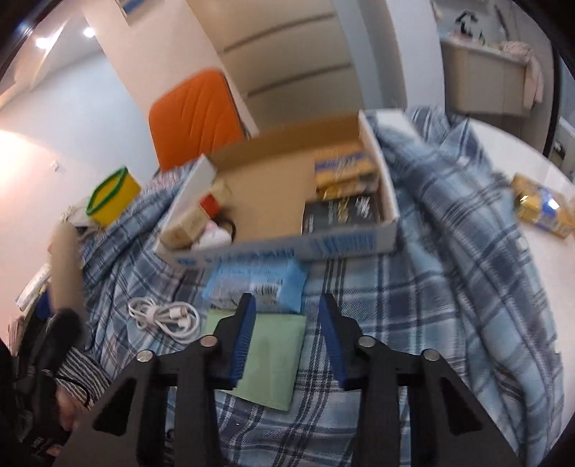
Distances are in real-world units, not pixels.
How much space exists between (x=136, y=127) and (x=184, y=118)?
2.881 meters

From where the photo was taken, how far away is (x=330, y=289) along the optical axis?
0.166 meters

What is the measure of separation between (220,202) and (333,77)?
0.850 metres

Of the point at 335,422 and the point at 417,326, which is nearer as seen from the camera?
the point at 335,422

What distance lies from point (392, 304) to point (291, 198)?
6.07 inches

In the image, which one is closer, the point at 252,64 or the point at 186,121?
the point at 186,121

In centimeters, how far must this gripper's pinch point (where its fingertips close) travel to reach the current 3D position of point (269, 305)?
3.4

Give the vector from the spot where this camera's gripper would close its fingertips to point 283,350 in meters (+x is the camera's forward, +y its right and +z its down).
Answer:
(0.012, -0.004, 0.039)

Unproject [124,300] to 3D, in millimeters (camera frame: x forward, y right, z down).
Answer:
(240, -229, 82)

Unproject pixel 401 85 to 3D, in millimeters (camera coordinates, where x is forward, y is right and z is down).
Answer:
(790, 576, -789)

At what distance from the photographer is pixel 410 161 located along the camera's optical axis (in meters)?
0.173

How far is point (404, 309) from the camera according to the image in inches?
5.32

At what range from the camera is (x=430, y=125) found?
229 mm

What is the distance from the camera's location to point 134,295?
23.3 cm

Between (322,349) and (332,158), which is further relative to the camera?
(332,158)

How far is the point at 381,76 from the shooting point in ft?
3.282

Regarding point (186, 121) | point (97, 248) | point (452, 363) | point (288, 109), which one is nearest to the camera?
point (452, 363)

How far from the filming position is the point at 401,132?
0.851 ft

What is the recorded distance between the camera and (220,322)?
9.2 centimetres

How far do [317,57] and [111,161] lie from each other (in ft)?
8.746

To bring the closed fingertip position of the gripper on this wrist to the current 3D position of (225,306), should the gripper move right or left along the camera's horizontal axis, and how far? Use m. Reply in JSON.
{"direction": "left", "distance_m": 0.055}

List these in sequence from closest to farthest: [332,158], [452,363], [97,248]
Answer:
1. [452,363]
2. [332,158]
3. [97,248]

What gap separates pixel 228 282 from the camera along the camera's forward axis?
6.77 inches

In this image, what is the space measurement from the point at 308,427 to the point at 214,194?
240mm

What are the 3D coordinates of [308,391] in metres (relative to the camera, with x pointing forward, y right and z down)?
(0.126, 0.014, 0.102)

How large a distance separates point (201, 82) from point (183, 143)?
19.5 centimetres

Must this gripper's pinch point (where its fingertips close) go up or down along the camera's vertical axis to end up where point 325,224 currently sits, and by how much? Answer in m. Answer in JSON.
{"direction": "up", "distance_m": 0.051}
